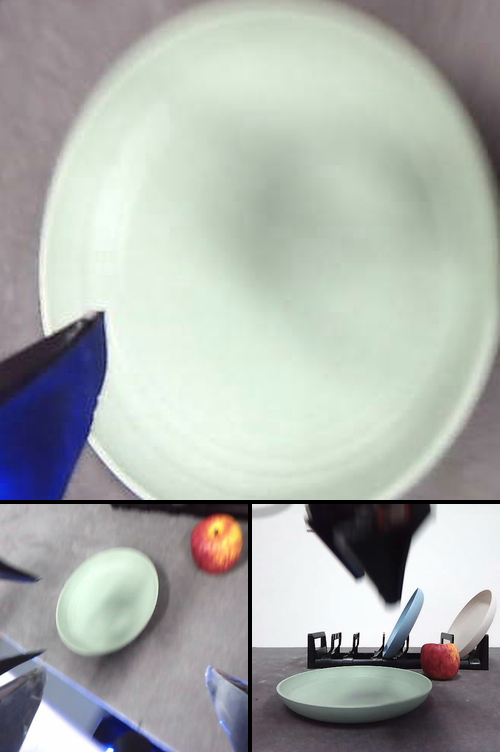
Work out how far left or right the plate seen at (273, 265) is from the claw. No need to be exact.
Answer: 2 centimetres left
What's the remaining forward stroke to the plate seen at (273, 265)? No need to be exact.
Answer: 15 centimetres
